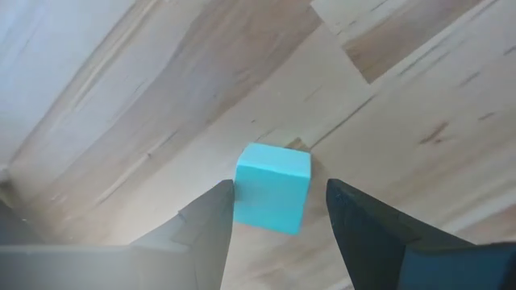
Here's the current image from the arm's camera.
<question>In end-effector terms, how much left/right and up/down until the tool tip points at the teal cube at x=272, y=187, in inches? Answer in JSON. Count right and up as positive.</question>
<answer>{"right_in": -0.2, "up_in": 0.1}</answer>
